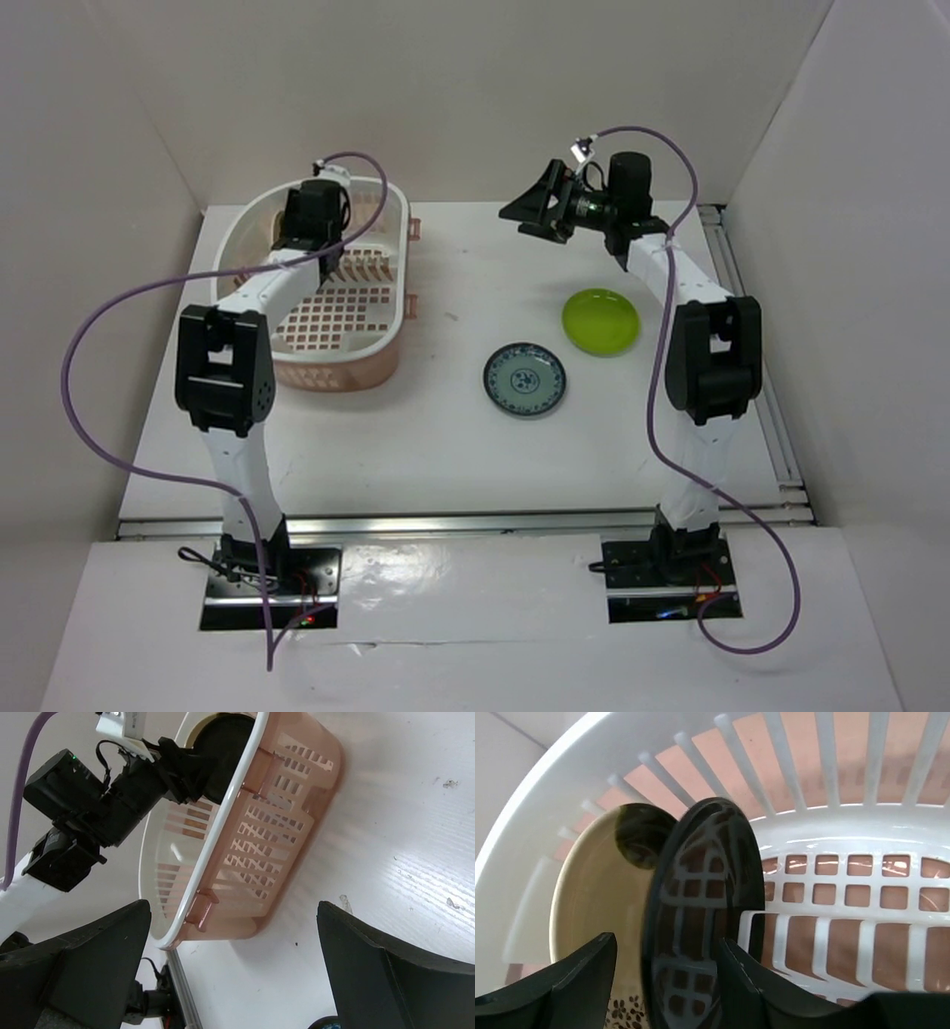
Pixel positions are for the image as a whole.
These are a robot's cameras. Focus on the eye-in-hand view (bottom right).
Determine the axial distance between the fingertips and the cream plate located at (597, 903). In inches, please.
1.4 in along the approach axis.
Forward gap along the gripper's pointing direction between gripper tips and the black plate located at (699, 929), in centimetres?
1.7 cm along the approach axis.
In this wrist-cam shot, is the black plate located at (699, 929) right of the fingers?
Yes.
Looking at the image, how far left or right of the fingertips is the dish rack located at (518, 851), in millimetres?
85 mm to the left, roughly.
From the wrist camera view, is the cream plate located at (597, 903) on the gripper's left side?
Yes.
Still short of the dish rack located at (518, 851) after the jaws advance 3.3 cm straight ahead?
Yes.
